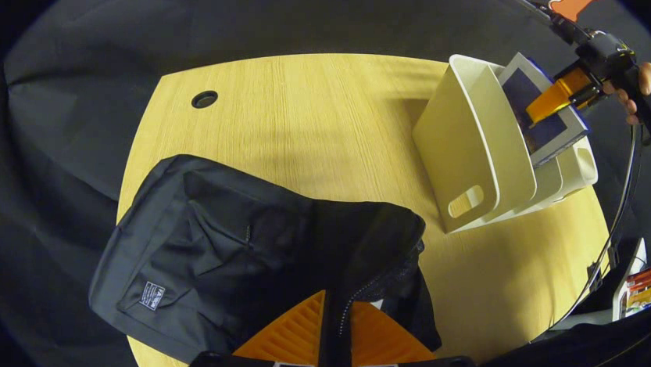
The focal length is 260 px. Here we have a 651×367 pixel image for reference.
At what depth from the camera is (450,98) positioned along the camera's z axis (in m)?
0.313

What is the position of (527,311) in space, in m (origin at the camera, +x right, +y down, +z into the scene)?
(0.379, 0.266, 0.292)

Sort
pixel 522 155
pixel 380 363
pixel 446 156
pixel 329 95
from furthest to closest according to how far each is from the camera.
pixel 329 95
pixel 446 156
pixel 522 155
pixel 380 363

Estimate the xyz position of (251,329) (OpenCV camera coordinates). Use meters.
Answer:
(-0.090, 0.193, 0.240)

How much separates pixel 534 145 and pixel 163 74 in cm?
77.9

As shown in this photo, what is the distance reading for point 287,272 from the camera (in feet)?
0.913

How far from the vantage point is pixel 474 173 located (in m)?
0.279

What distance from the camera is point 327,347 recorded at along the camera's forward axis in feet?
0.264

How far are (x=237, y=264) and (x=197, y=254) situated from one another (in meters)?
0.057

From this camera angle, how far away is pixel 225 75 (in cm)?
48.0

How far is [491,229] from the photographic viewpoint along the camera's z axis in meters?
0.366

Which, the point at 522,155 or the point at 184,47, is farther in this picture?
the point at 184,47

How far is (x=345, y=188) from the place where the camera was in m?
0.376

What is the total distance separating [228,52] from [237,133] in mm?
257

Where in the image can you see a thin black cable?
(622,202)

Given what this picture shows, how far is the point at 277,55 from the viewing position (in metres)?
0.511

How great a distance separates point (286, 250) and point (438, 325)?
259 millimetres

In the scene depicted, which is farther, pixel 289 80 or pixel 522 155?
pixel 289 80
